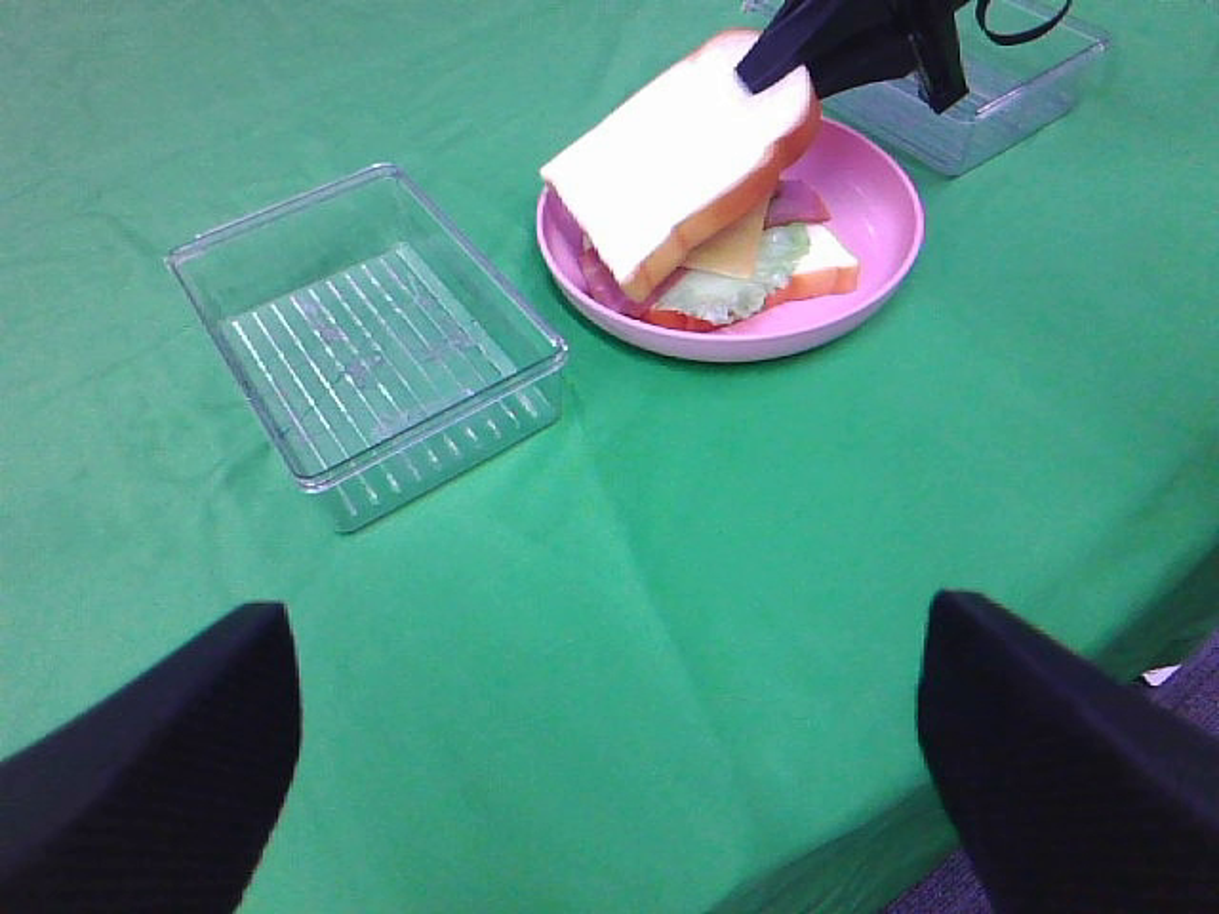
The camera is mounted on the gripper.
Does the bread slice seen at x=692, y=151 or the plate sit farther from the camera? The plate.
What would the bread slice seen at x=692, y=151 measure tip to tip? 12.7 centimetres.
